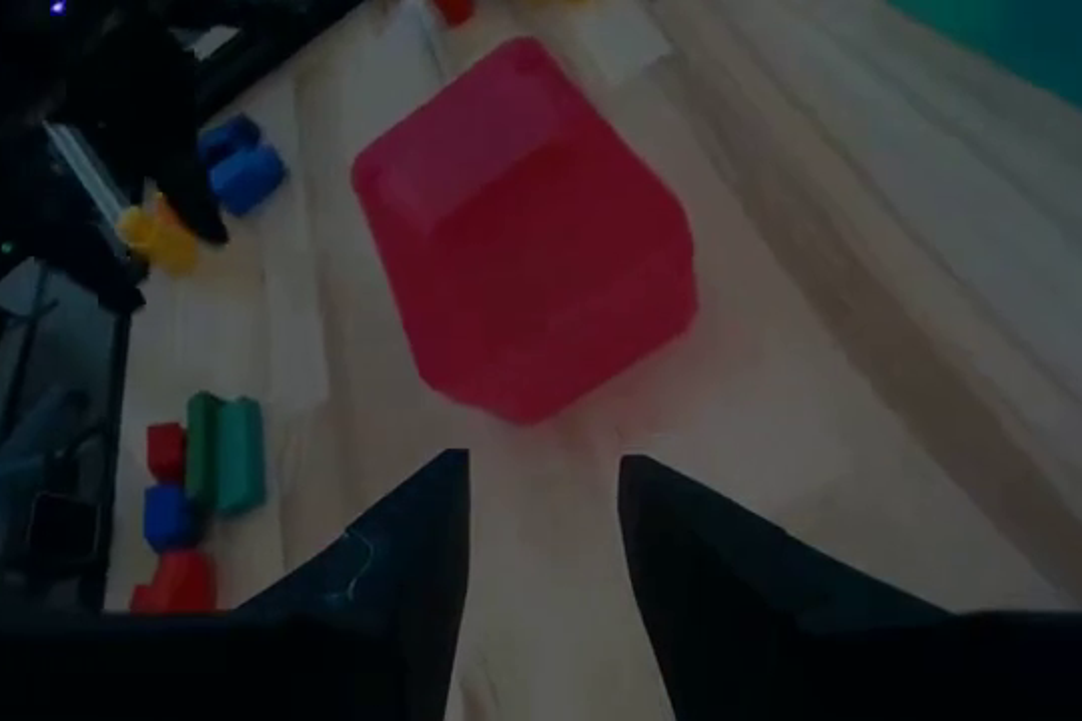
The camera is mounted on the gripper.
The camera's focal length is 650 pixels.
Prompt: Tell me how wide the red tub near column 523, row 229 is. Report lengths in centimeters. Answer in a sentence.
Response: The real width of the red tub near column 523, row 229 is roughly 12.7 centimeters.

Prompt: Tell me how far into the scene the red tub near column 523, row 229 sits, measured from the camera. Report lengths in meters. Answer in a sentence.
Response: The z-distance from the camera to the red tub near column 523, row 229 is 0.379 meters.

